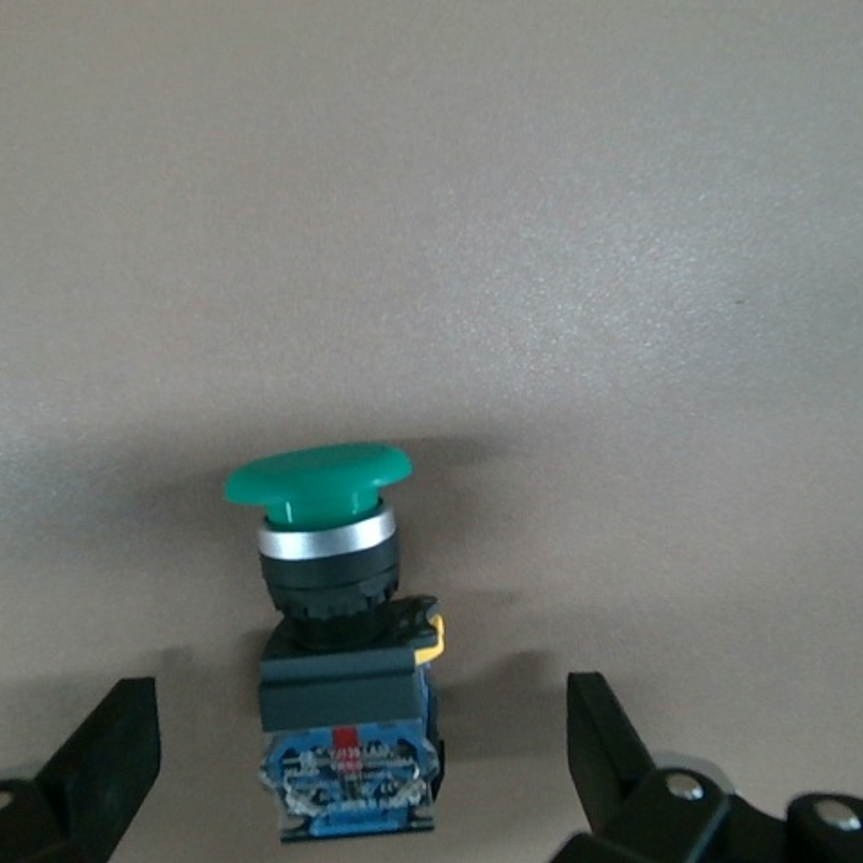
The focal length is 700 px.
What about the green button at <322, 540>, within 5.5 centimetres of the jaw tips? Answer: yes
